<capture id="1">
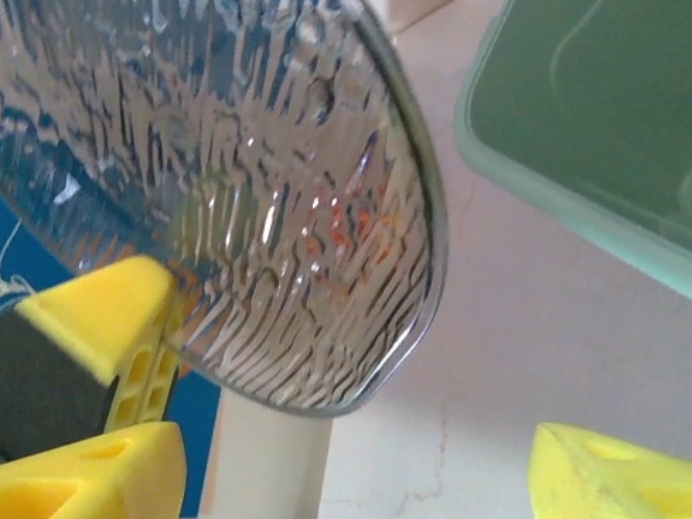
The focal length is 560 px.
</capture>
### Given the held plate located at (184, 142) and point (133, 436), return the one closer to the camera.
Point (133, 436)

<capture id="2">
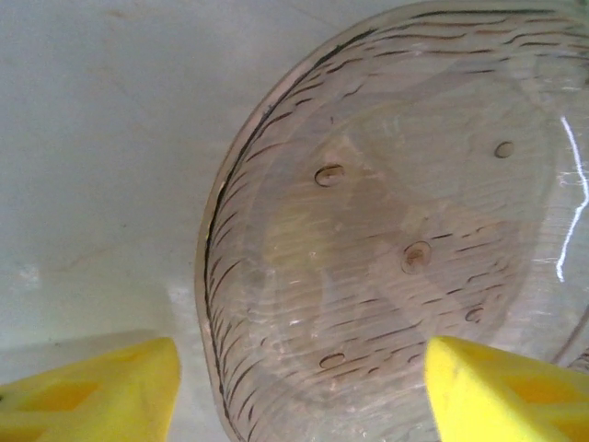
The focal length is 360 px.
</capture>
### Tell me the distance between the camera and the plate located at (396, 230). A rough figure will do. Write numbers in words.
Eleven centimetres

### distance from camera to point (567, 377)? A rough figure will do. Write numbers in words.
Seven centimetres

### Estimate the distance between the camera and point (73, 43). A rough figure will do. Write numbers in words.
Seven centimetres

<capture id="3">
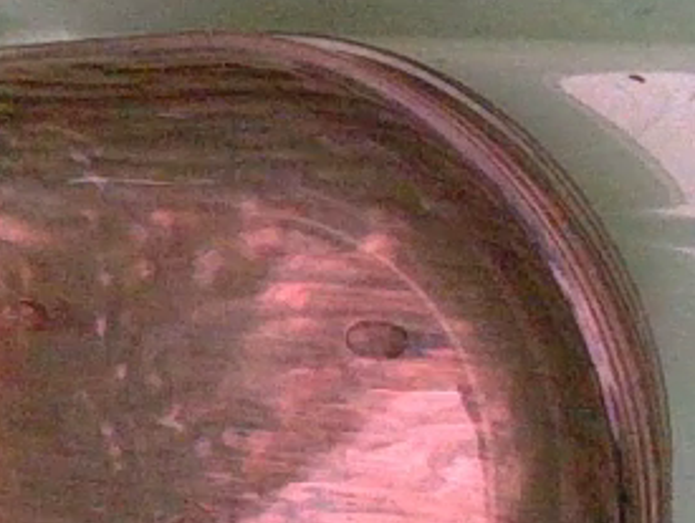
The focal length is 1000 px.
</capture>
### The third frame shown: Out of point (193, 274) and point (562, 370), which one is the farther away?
Point (193, 274)

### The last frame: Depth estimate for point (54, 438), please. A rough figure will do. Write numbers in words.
Fifteen centimetres

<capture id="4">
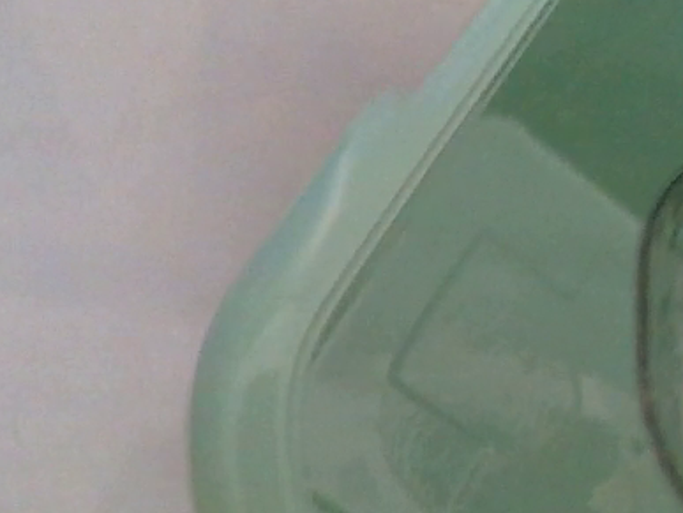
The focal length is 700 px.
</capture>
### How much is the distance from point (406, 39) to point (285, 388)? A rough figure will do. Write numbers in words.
Twenty-eight centimetres

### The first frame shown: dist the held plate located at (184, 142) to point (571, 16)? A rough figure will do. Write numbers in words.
Twenty-five centimetres

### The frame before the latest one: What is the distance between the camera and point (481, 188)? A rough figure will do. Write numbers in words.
Twelve centimetres

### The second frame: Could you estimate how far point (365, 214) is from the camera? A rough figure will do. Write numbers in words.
Eleven centimetres

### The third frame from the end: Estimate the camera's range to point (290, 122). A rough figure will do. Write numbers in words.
Nine centimetres

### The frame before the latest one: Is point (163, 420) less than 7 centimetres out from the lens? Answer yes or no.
No

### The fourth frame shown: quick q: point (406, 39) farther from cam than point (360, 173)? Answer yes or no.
Yes

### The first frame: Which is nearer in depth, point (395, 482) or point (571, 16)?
Point (571, 16)

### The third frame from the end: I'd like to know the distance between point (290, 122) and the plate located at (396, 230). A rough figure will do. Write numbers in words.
Five centimetres

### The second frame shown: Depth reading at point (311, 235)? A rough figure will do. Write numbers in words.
Ten centimetres

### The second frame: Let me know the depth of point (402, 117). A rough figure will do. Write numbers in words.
Ten centimetres

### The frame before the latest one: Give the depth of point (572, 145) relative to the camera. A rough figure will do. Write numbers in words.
Fifteen centimetres

